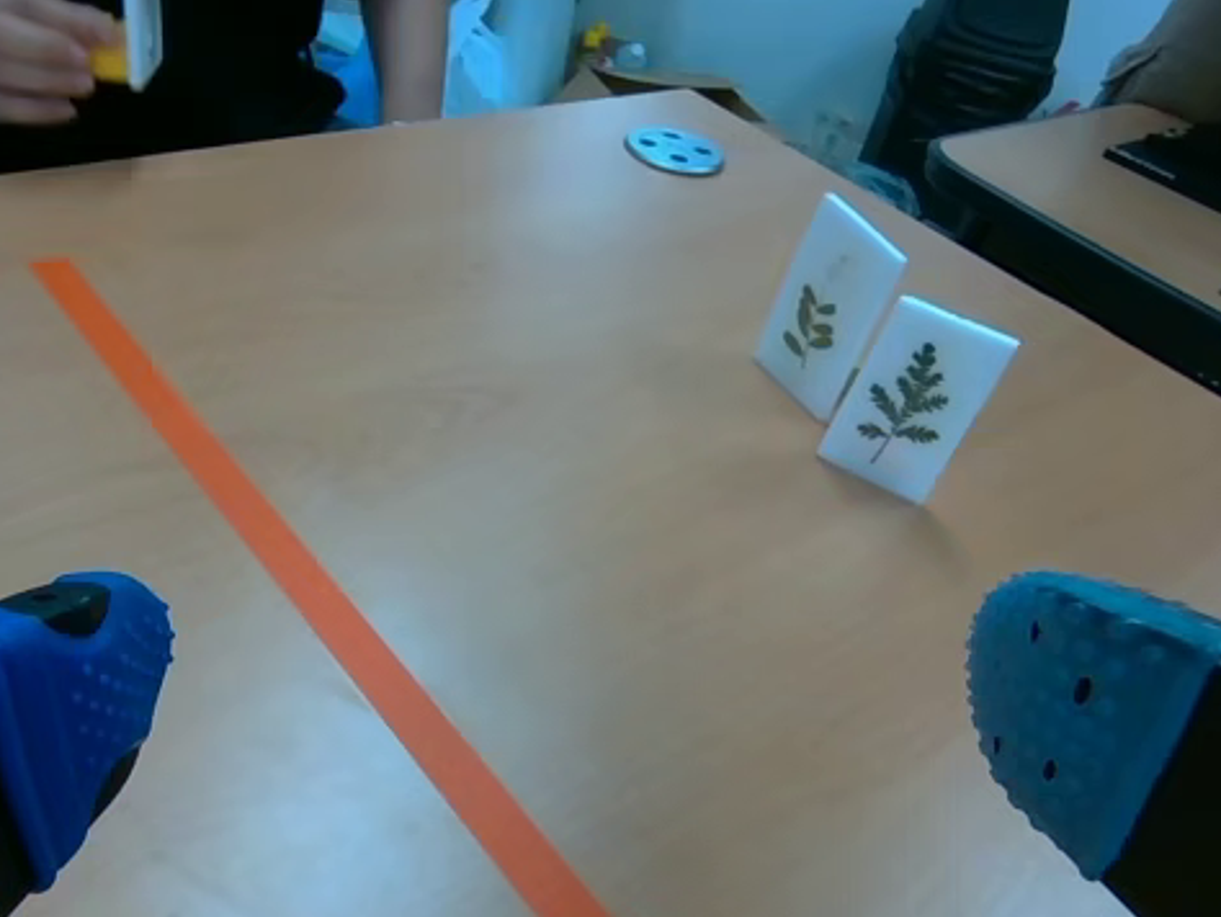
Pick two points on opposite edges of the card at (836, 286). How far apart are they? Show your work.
Real size ~ 9.1 cm
Endpoints: (786, 386), (868, 226)
Size in pixels = sqrt((868 - 786)**2 + (386 - 226)**2) = 180 px
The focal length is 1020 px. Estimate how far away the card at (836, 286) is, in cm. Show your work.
Distance = focal length * real size / size in pixels = 1020 * 9.1 / 180 = 51.6 cm
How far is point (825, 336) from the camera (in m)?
0.522
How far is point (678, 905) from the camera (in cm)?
32.4
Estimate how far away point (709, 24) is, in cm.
212.8
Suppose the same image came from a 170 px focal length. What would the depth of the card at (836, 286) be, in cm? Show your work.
Distance = focal length * real size / size in pixels = 170 * 9.1 / 180 = 8.6 cm
